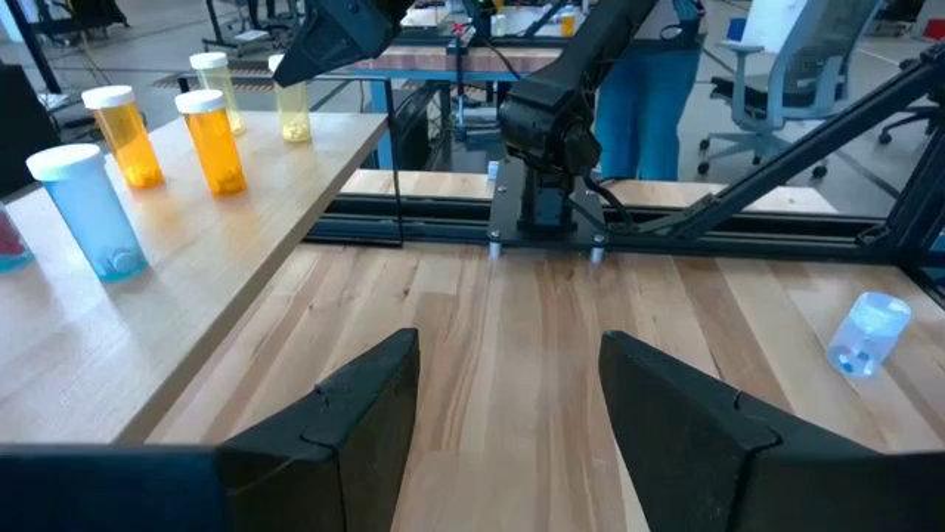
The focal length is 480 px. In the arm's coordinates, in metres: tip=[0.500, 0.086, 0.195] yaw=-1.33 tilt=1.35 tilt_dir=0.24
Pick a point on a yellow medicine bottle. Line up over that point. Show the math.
Yellow medicine bottle: at (201, 104)
Spot straight below the gripper: below the image
Error right in the image ≈ -0.171 m
Error up in the image ≈ 0.205 m
Image right, in the arm's axes = (cos(yaw), sin(yaw)) = (cos(-1.33), sin(-1.33)) = (0.238, -0.971)
Image up, in the arm's axes = (-sin(yaw), cos(yaw)) = (0.971, 0.238)
Move = error right * image right + error up * image up = -0.171 * (0.238, -0.971) + 0.205 * (0.971, 0.238) = (0.158, 0.215) m
New position = tip + move = (0.500, 0.086) + (0.158, 0.215) = (0.658, 0.301) m
Length of the move = sqrt(0.158^2 + 0.215^2) = 0.267 m
Lined up to begin with (within 0.02 m)? 0.267 >= 0.02, so no
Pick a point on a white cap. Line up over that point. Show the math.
White cap: at (115, 95)
Spot straight below the gripper: below the image
Error right in the image ≈ -0.230 m
Error up in the image ≈ 0.219 m
Image right, in the arm's axes = (cos(yaw), sin(yaw)) = (cos(-1.33), sin(-1.33)) = (0.238, -0.971)
Image up, in the arm's axes = (-sin(yaw), cos(yaw)) = (0.971, 0.238)
Move = error right * image right + error up * image up = -0.230 * (0.238, -0.971) + 0.219 * (0.971, 0.238) = (0.158, 0.275) m
New position = tip + move = (0.500, 0.086) + (0.158, 0.275) = (0.658, 0.361) m
Length of the move = sqrt(0.158^2 + 0.275^2) = 0.317 m
Lined up to begin with (within 0.02 m)? 0.317 >= 0.02, so no
